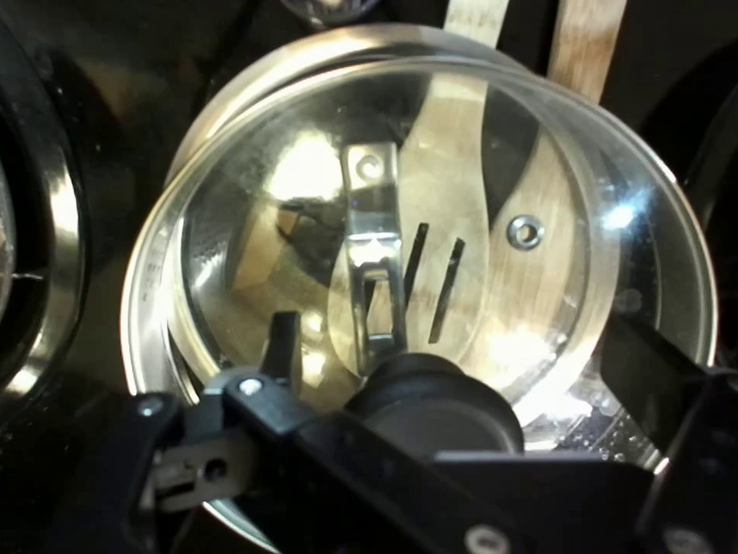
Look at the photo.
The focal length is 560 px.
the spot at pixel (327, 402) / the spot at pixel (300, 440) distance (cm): 13.9
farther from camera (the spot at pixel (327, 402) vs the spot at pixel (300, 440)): spot at pixel (327, 402)
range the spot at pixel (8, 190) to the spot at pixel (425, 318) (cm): 16.6
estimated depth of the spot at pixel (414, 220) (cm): 21.5
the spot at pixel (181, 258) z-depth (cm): 21.4
